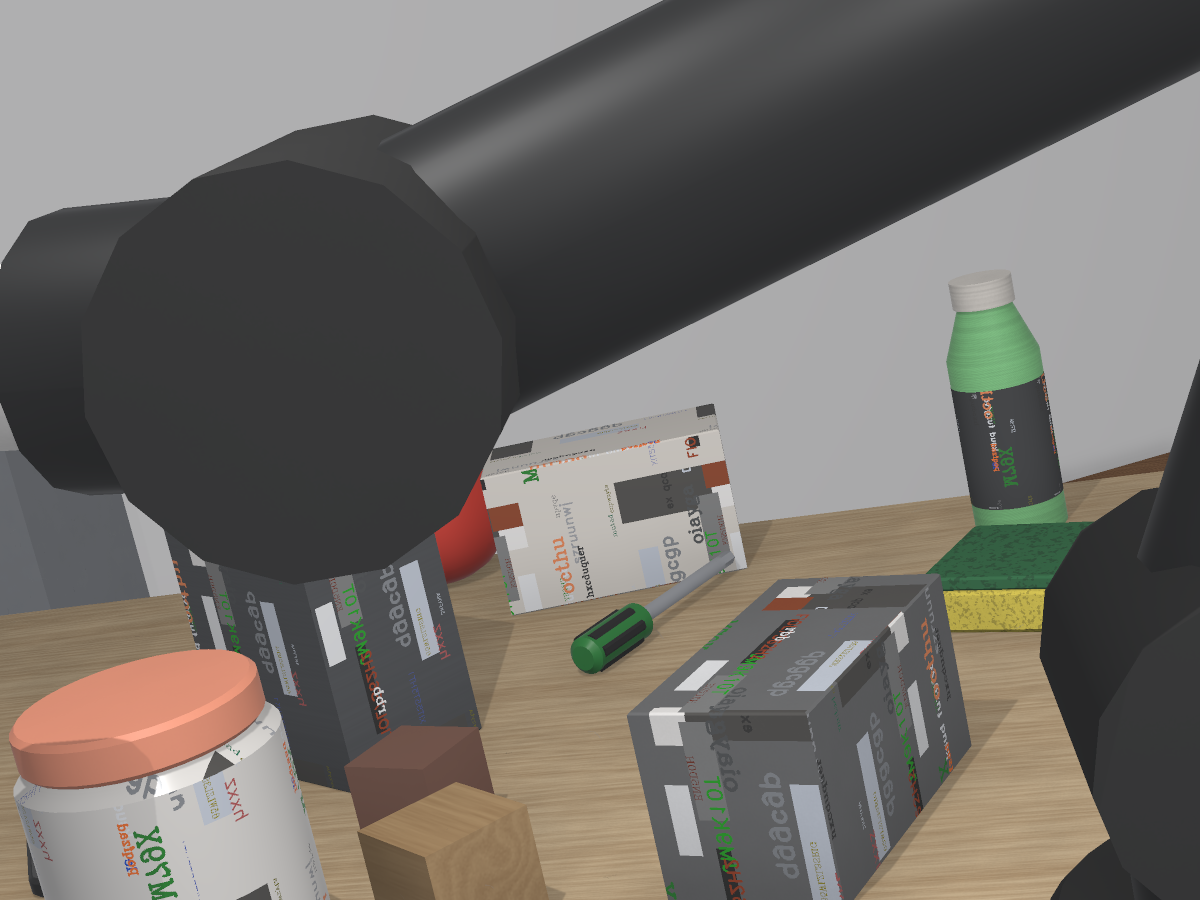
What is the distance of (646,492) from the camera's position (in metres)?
1.034

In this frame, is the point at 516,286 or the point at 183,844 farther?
the point at 183,844

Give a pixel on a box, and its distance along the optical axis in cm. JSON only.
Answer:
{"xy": [802, 739], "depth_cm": 65.7}

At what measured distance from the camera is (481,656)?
0.999 m

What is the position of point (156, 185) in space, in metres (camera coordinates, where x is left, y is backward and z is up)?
(0.739, -3.447, 0.441)

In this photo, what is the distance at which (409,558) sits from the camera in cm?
87.2

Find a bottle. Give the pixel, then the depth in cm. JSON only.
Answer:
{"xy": [1002, 406], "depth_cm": 98.2}

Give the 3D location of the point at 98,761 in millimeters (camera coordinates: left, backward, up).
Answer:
(153, -630, -95)

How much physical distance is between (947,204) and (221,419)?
11.376ft

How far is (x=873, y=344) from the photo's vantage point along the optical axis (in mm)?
3812

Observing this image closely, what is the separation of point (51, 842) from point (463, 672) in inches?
10.90

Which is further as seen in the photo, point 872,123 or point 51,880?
point 51,880

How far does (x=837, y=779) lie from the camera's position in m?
0.670

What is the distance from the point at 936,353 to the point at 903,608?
3.170 m

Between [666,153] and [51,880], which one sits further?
[51,880]

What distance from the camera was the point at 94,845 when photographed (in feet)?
2.081

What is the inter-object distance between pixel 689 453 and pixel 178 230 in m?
0.618

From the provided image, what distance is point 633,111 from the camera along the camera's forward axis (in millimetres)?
447

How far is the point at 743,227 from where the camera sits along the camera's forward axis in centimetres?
45.3
